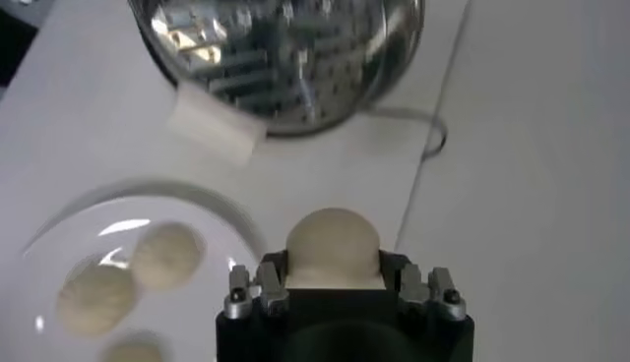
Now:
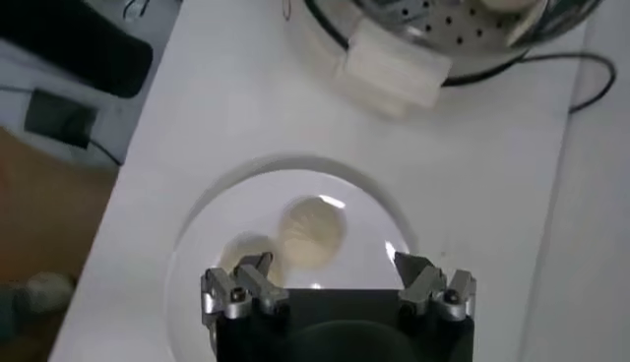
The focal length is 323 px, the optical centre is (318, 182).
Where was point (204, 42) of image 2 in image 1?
[79, 70]
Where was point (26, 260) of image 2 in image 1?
out of view
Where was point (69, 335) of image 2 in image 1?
out of view
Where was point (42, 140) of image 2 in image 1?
out of view
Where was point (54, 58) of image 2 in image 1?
out of view
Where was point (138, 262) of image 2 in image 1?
out of view
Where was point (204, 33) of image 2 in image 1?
[81, 62]
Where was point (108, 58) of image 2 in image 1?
out of view
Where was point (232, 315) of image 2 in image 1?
on the gripper
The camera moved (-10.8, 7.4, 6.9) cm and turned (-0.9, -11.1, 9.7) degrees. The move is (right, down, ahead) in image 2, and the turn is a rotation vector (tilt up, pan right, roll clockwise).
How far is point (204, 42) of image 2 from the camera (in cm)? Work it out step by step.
Match in image 1: (79, 70)
Lens distortion: small
Without the rotation = (79, 70) rotated by (0.9, 11.1, -9.7) degrees = (150, 110)
Shift in y = 110 − 42 = 68 px
Pixels from centre = 110 − 182 = -72 px
Depth = (focal length × move down − pixels from centre × move ahead) ÷ shift = (323 × 7.4 − (-72) × 6.9) ÷ 68 = (2390.2 − (-496.8)) ÷ 68 = 2887 ÷ 68 = 42.5 cm
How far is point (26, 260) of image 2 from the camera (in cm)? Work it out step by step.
Match in image 1: out of view, so can't triangulate
Estimated depth ≈ 102.8 cm
